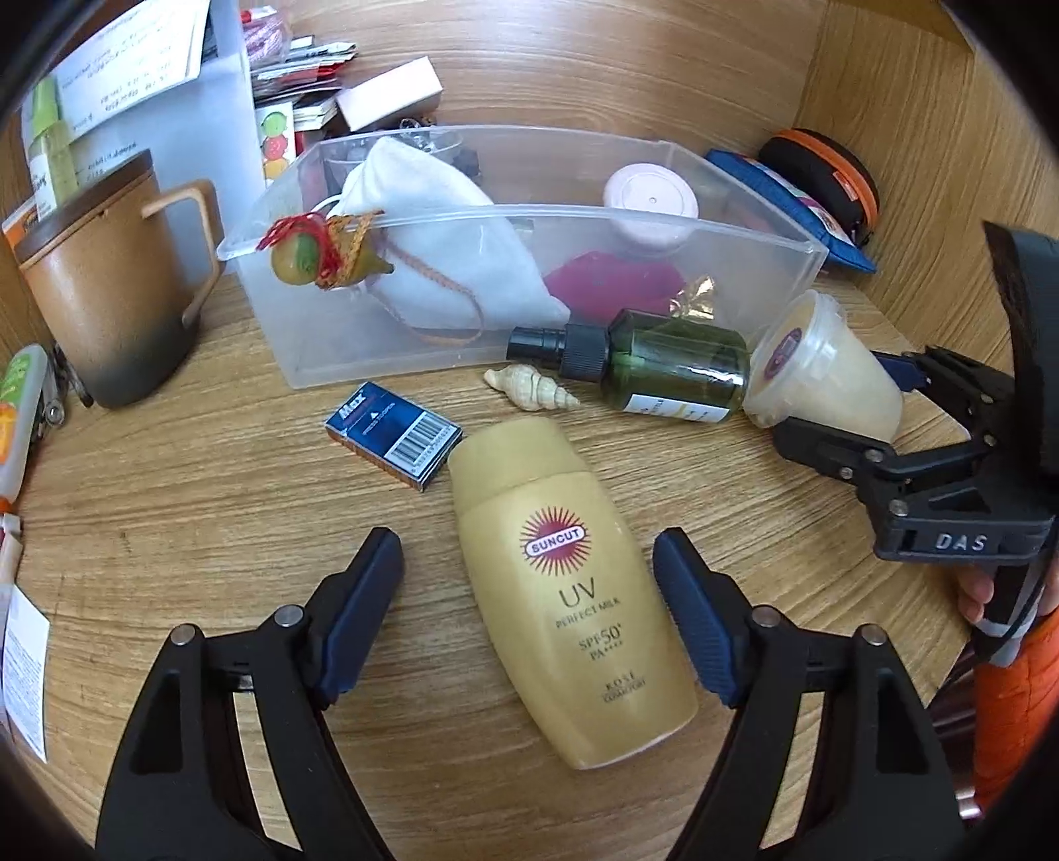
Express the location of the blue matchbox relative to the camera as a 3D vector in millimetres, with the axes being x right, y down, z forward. (-49, 2, 140)
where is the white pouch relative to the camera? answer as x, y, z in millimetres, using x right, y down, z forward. (-32, -57, 128)
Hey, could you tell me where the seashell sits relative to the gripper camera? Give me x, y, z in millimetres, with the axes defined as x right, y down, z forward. (0, -16, 154)
